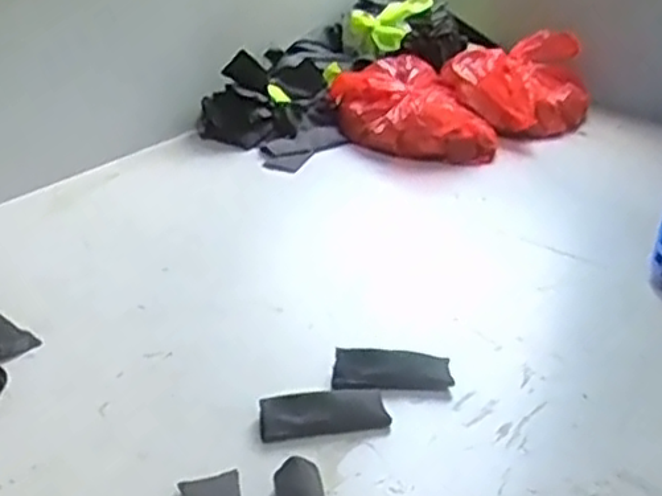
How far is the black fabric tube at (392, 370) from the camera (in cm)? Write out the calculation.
Opposite edges: (332, 368), (450, 372)
Physical span ≈ 10.5 cm
Span in the image = √((450 - 332)² + (372 - 368)²) = 118 px
Focal length ≈ 820 px
Distance = focal length · physical span / span in the image = 820 · 10.5 / 118 = 73.0 cm
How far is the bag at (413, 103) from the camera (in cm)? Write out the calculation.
Opposite edges: (335, 112), (494, 130)
Physical span ≈ 23.8 cm
Span in the image = √((494 - 335)² + (130 - 112)²) = 160 px
Distance = focal length · physical span / span in the image = 820 · 23.8 / 160 = 122.0 cm
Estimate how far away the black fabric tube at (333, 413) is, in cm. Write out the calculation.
Opposite edges: (259, 421), (384, 406)
Physical span ≈ 10.3 cm
Span in the image = √((384 - 259)² + (421 - 406)²) = 126 px
Distance = focal length · physical span / span in the image = 820 · 10.3 / 126 = 67.0 cm
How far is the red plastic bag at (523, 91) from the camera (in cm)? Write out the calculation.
Opposite edges: (443, 82), (582, 82)
Physical span ≈ 21.6 cm
Span in the image = 582 - 443 = 139 px
Distance = focal length · physical span / span in the image = 820 · 21.6 / 139 = 127.4 cm
